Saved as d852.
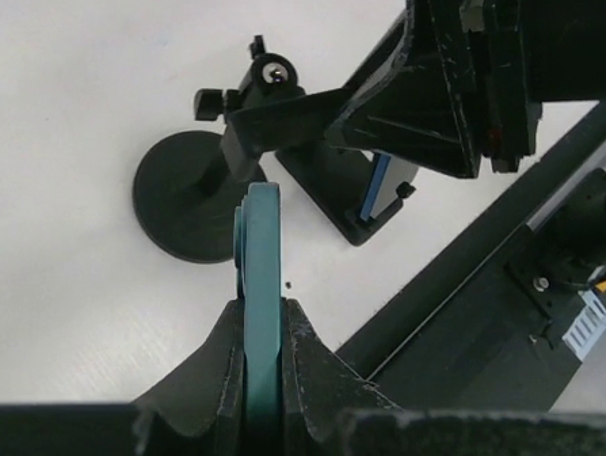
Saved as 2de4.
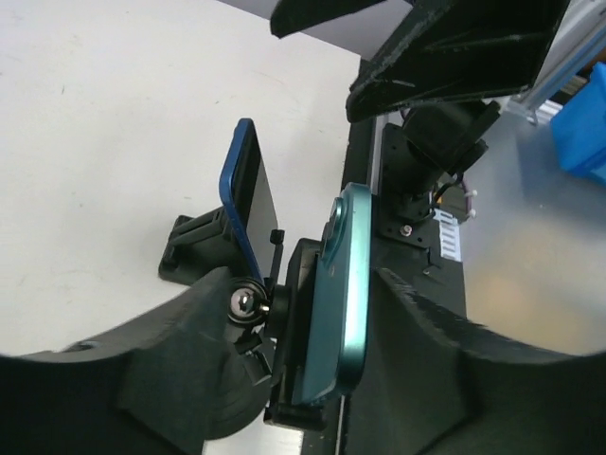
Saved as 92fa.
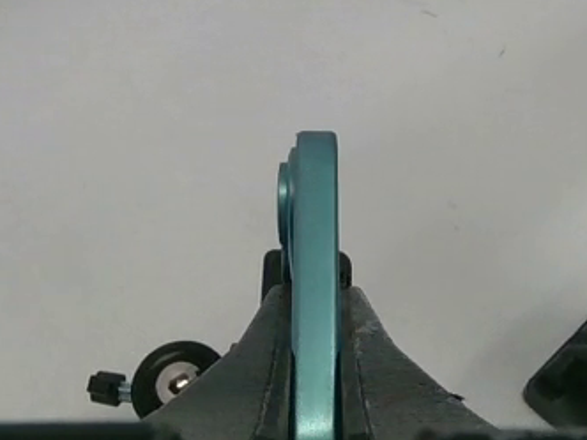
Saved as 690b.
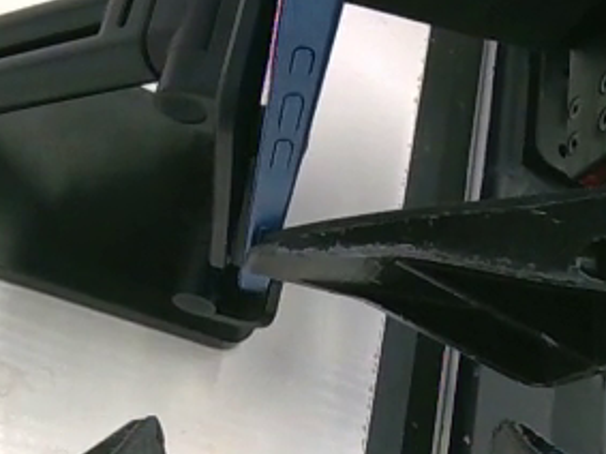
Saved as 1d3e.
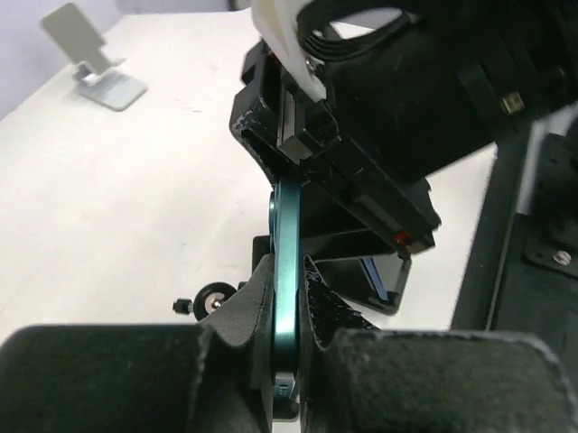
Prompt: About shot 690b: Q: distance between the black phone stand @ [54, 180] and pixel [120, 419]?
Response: 69 mm

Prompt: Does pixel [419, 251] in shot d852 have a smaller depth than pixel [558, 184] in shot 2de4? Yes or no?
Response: yes

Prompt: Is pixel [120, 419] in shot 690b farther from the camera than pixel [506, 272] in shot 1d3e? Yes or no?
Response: no

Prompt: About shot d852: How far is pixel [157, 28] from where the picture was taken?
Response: 472 mm

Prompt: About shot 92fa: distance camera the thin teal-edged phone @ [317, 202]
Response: 121 mm

